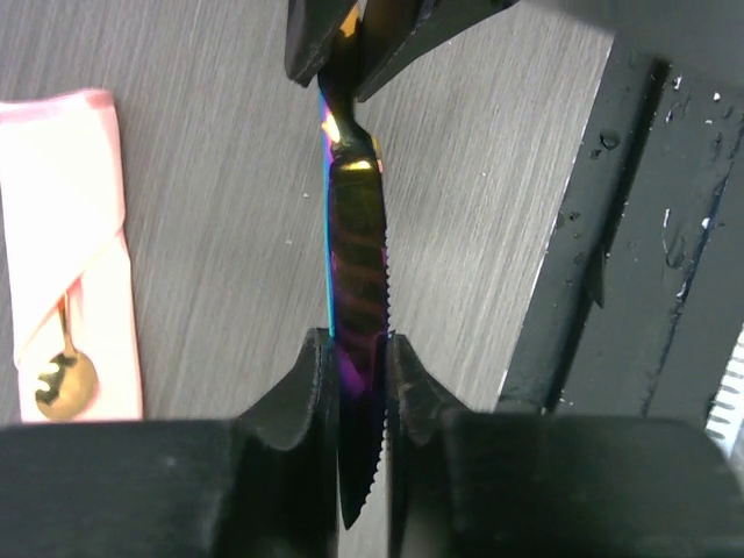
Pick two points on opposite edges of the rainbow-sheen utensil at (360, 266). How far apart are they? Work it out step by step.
Actual size: about 1.8 cm
Endpoints: (327, 268), (386, 266)
Size in the image = sqrt((386 - 327)^2 + (268 - 266)^2) = 59 px
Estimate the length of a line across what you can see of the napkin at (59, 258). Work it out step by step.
Actual size: about 7.7 cm
Endpoints: (8, 263), (126, 253)
Size in the image = sqrt((126 - 8)^2 + (263 - 253)^2) = 118 px
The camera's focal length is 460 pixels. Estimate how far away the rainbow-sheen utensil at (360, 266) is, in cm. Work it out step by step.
Depth = focal length * actual size / size in the image = 460 * 1.8 / 59 = 14.0 cm
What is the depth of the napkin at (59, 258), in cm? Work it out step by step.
Depth = focal length * actual size / size in the image = 460 * 7.7 / 118 = 30.0 cm
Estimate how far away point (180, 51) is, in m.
0.315
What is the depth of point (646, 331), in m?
0.319
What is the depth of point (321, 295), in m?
0.323
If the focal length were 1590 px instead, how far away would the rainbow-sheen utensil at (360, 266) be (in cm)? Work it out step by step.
Depth = focal length * actual size / size in the image = 1590 * 1.8 / 59 = 48.5 cm
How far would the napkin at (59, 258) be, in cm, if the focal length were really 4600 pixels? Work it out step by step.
Depth = focal length * actual size / size in the image = 4600 * 7.7 / 118 = 300.2 cm
